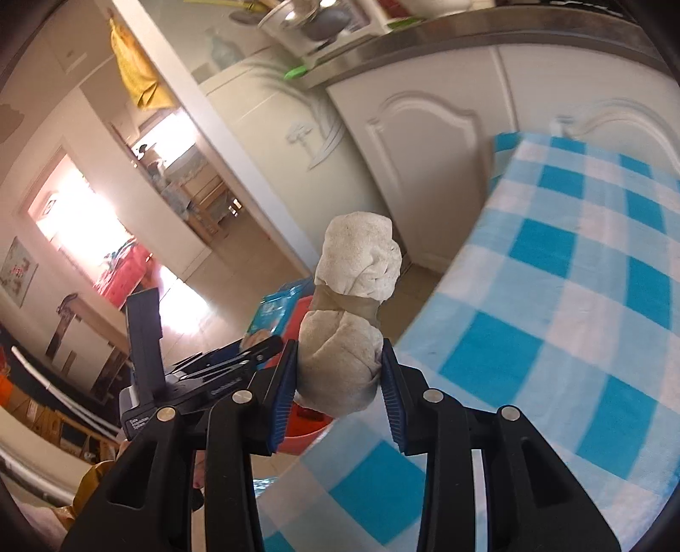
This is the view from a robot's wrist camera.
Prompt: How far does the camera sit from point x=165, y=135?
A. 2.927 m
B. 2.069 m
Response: A

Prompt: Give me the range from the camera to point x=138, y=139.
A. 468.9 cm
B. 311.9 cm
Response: B

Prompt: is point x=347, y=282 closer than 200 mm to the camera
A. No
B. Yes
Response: B

